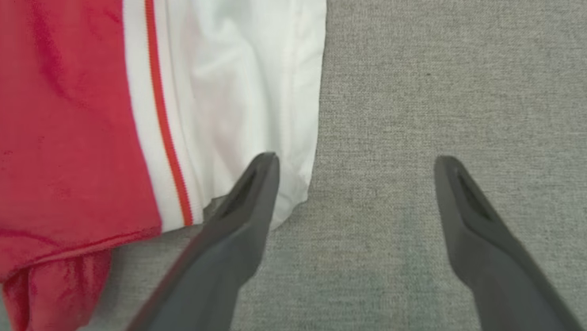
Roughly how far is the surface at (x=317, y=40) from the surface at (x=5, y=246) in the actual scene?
Close to 135 mm.
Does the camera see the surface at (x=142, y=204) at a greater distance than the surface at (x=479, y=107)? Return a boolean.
false
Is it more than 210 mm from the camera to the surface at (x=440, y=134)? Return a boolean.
false
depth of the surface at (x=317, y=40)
It's roughly 167 mm from the lens.
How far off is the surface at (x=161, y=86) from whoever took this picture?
145 mm from the camera.
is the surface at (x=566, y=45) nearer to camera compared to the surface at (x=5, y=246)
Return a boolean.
false
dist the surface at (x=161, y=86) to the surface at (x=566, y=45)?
roughly 179 mm
